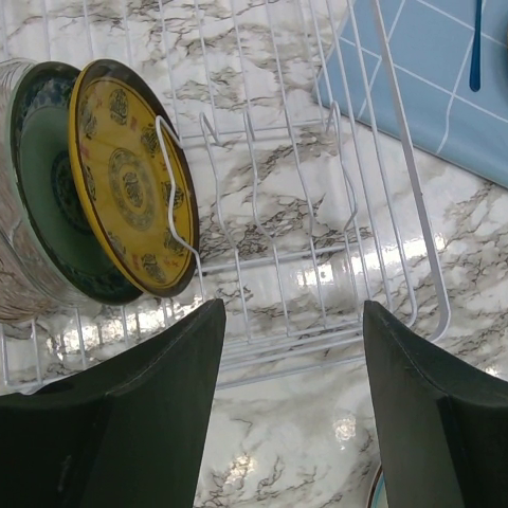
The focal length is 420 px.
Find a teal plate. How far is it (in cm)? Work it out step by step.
Position in the image: (40, 100)
Edges: (31, 69), (95, 300)
Size in pixels = sqrt((95 - 31)^2 + (300 - 69)^2) = 240 px
Real size ≈ 12.7 cm
Distance = focal length * real size / size in pixels = 420 * 12.7 / 240 = 22.2 cm
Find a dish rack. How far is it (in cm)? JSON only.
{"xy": [311, 228], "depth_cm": 35.2}
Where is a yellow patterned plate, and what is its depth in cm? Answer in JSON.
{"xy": [121, 175], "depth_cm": 26.0}
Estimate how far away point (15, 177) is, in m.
0.191
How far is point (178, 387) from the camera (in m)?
0.096
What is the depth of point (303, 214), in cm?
36.7
